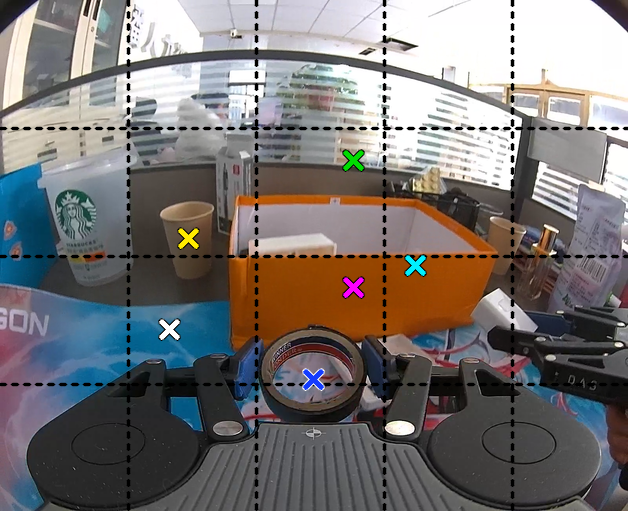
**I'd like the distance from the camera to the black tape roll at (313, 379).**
Roughly 25.1 centimeters.

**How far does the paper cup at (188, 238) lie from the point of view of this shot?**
Roughly 35.2 centimeters.

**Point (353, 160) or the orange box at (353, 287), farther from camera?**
Point (353, 160).

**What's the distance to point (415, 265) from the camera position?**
Roughly 26.0 centimeters.

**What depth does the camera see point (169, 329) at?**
Roughly 28.7 centimeters.

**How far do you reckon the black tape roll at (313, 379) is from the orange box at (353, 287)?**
Roughly 9.1 centimeters.

